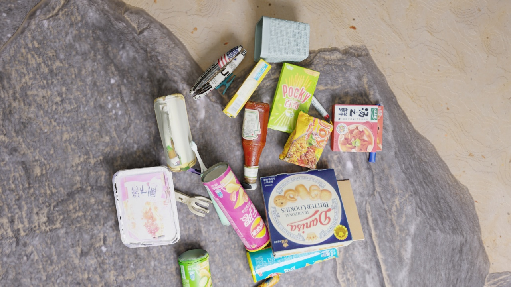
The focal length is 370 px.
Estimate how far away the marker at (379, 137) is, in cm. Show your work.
Edges: (382, 106), (373, 162)
Physical span across the line of sight ≈ 14.3 cm
Apparent span = √((382 - 373)² + (162 - 106)²) = 57 px
Distance = focal length · physical span / apparent span = 370 · 14.3 / 57 = 92.8 cm
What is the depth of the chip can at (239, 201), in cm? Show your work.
Edges: (210, 166), (261, 249)
Physical span across the line of sight ≈ 21.8 cm
Apparent span = √((261 - 210)² + (249 - 166)²) = 97 px
Distance = focal length · physical span / apparent span = 370 · 21.8 / 97 = 83.2 cm
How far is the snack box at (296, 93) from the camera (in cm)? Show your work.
Edges: (301, 66), (283, 131)
Physical span across the line of sight ≈ 15.8 cm
Apparent span = √((301 - 283)² + (131 - 66)²) = 67 px
Distance = focal length · physical span / apparent span = 370 · 15.8 / 67 = 87.3 cm
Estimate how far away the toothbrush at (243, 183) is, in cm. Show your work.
Edges: (189, 169), (252, 188)
Physical span across the line of sight ≈ 15.2 cm
Apparent span = √((252 - 189)² + (188 - 169)²) = 66 px
Distance = focal length · physical span / apparent span = 370 · 15.2 / 66 = 85.2 cm
